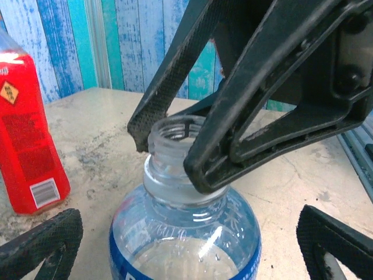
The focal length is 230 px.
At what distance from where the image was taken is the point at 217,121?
2.38 inches

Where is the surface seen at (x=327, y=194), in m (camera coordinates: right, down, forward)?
(0.192, 0.075, 0.310)

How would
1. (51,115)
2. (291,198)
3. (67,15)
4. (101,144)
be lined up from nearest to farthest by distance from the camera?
(291,198) < (101,144) < (51,115) < (67,15)

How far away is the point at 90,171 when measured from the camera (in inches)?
13.52

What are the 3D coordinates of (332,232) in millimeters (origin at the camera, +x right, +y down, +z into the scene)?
(47, 30, 73)

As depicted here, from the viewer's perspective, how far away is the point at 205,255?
0.230 feet

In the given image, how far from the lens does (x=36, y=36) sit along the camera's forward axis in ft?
1.87

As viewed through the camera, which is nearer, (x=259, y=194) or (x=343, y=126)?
(x=343, y=126)

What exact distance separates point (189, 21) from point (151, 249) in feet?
0.27

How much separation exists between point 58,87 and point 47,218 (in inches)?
19.95

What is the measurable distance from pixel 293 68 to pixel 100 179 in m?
0.32

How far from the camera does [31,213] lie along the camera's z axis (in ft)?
0.83

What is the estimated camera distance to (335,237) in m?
0.07

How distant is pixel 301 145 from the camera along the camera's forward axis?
0.08m

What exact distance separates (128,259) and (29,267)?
27 millimetres

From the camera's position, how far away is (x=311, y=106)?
0.09 metres

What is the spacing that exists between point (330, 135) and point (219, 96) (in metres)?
0.05

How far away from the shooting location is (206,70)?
67.8 centimetres

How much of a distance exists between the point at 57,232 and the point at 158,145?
45 mm

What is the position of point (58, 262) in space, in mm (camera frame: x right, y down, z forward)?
(-45, 42, 78)

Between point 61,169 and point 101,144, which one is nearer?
point 61,169

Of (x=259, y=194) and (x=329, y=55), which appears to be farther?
(x=259, y=194)

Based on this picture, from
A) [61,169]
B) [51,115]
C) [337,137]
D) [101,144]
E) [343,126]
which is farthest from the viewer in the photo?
[51,115]
